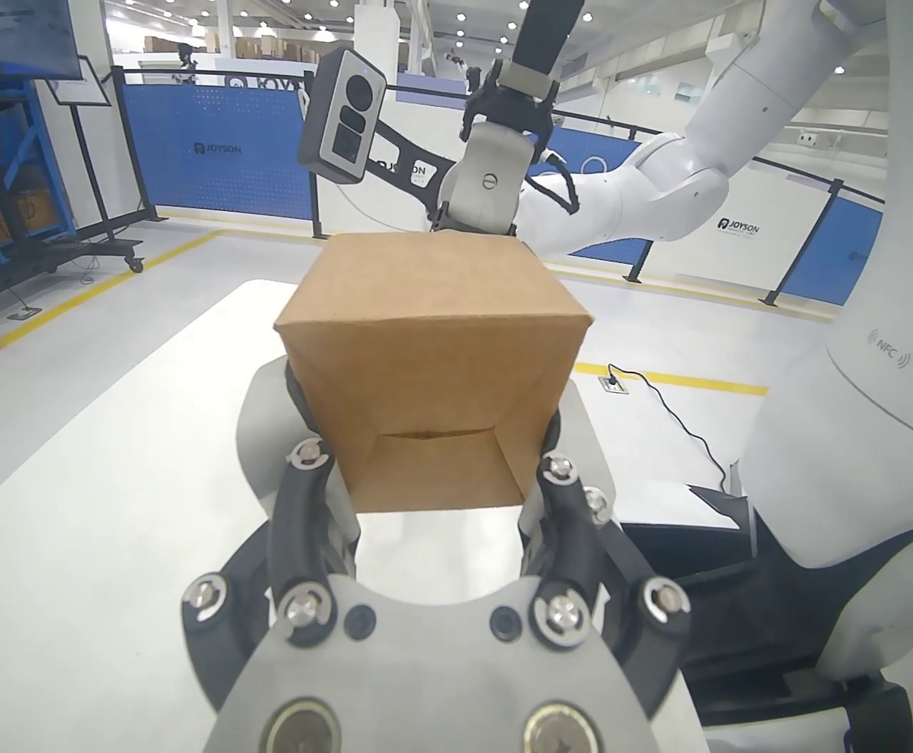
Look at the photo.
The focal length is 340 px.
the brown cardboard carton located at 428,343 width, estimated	3 inches
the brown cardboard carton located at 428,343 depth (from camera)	4 inches
